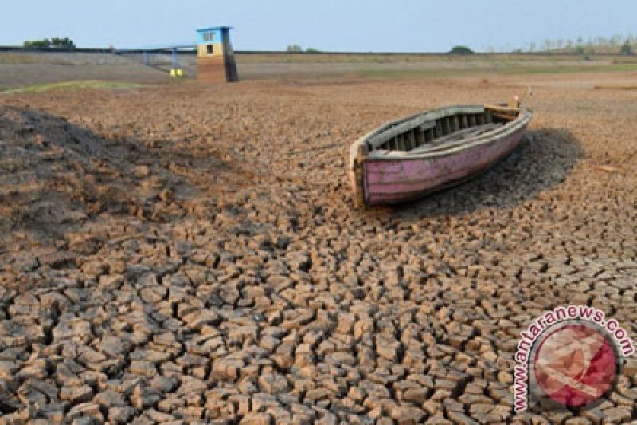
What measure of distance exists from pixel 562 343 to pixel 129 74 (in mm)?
33101

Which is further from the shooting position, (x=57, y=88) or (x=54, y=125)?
(x=57, y=88)

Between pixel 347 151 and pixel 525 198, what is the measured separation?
3.68m

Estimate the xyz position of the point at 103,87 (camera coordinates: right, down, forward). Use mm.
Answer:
(-8280, -4824, 21641)

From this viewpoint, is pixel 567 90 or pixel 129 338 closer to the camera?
pixel 129 338

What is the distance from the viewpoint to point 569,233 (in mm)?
6879

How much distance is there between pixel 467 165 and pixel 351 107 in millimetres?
9152

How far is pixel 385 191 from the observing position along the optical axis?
7203 mm

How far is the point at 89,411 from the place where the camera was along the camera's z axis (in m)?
3.43

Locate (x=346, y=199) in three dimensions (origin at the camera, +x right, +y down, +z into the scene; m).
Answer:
(0.40, -0.18, 7.92)

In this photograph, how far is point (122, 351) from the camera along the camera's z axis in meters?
4.05

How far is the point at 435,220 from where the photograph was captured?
7301 mm

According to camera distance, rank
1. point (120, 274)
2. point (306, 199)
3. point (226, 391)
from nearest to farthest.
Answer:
point (226, 391) < point (120, 274) < point (306, 199)

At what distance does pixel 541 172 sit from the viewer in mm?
9547

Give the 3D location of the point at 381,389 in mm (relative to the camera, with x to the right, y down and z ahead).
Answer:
(424, 1200, 3809)

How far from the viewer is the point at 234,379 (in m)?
3.88

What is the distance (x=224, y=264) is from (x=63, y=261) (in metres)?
1.48

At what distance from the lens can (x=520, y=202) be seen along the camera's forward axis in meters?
8.10

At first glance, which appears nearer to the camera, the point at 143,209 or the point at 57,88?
the point at 143,209

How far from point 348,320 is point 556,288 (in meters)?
2.20

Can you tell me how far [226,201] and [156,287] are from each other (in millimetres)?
2468

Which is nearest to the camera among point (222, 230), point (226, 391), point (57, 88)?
point (226, 391)

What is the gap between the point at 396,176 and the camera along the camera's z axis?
23.2 ft
